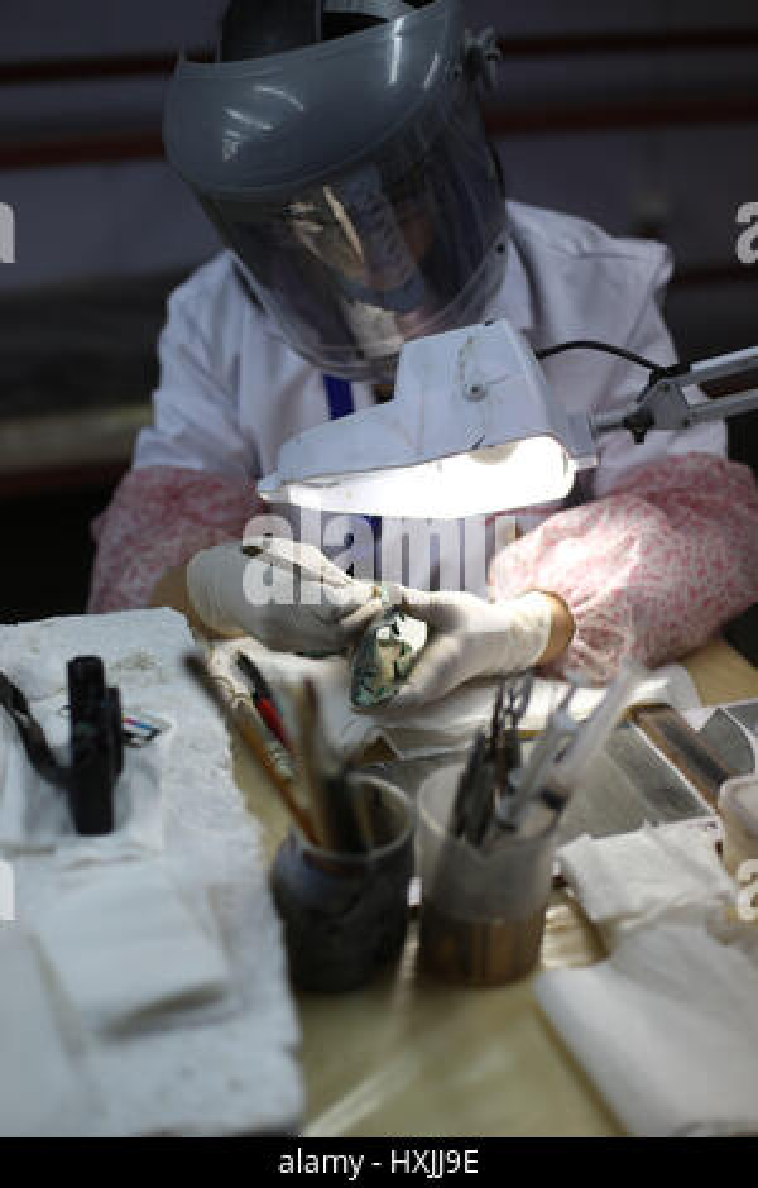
Estimate how far from the lens the pink protective sleeve at pixel (162,529) is. [meters] Number only.
1.65
what is distance of the lamp head at pixel (443,438) to the camera
[meters] Number only.
1.20
camera to the clear visor at pixel (377,248) distance pls
[meters] Number only.
1.46
what is distance between the pink protective sleeve at pixel (162,529) and the lamp head at pixel (443,438)
[meters] Number only.
0.51
Identify whichever of the metal cup holding brushes at pixel (342,868) and the white latex glove at pixel (279,595) lies farther from the camera.
white latex glove
How far is the spot at (754,815) from me, looking through this camera (meters)? Number only.
1.21
Compute the depth of the spot at (435,873) in camera coordinates. [meters] Number only.
1.14
How far are the metal cup holding brushes at pixel (342,868) and the clear visor at pixel (377,248) from each other (meters)? Number only.
0.56
